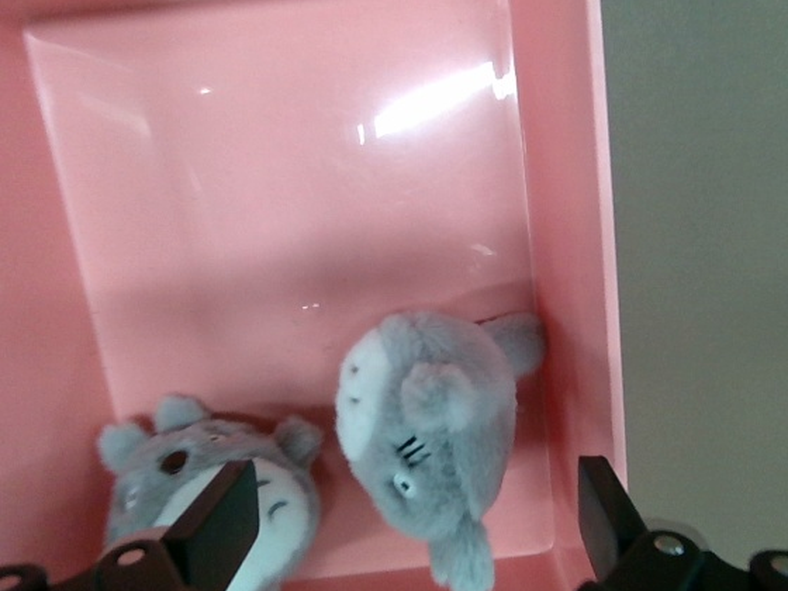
<question>In the gripper's camera frame: up or down to point at the plush toy at (427, 387)?</question>
<answer>Pointing the TCP at the plush toy at (427, 387) means moving it in the image up.</answer>
<question>In the gripper's camera frame: up or down to point at the pink bin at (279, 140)?</question>
<answer>Pointing the TCP at the pink bin means moving it in the image up.</answer>
<question>The pink bin, left of the hand or right of it?</question>
<answer>For alignment with the pink bin, the direction of travel is left.</answer>
